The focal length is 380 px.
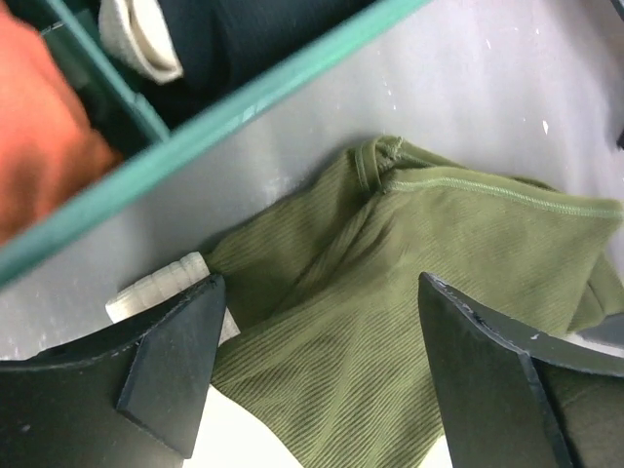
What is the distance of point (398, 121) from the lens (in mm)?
180

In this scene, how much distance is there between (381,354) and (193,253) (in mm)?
95

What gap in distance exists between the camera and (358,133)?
173 mm

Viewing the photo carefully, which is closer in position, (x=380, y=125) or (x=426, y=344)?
(x=426, y=344)

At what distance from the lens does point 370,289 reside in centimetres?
16.1

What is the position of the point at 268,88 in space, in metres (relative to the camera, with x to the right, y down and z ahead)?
(-0.008, -0.023, 0.060)

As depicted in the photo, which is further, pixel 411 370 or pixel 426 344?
pixel 411 370

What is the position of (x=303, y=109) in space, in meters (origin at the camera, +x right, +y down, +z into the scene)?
(-0.006, -0.053, 0.163)

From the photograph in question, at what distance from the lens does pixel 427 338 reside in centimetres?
13.5

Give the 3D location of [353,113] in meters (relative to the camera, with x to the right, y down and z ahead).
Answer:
(0.016, -0.054, 0.171)

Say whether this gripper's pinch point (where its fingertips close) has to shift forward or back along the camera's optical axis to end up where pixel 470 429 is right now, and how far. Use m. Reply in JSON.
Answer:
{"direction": "back", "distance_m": 0.053}

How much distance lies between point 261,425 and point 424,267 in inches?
3.90

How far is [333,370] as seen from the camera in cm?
16.2

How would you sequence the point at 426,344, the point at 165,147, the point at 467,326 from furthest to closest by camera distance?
the point at 426,344, the point at 467,326, the point at 165,147

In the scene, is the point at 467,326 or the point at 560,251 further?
the point at 560,251

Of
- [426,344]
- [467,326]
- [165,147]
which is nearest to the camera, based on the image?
[165,147]

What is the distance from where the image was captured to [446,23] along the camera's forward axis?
18.6 centimetres

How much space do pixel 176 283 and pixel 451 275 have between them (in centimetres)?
12.4

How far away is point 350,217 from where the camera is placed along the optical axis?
166mm

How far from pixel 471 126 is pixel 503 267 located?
0.07m

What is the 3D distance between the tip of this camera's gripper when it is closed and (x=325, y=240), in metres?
0.02

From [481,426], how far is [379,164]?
11.2 centimetres

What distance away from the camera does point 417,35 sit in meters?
0.18

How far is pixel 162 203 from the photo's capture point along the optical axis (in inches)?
5.70

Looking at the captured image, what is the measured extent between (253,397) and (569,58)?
0.25 meters

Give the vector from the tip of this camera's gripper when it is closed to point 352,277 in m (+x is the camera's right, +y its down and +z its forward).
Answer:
(0.014, -0.001, 0.009)

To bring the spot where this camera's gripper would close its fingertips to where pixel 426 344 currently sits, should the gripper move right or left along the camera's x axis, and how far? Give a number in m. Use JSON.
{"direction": "right", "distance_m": 0.038}
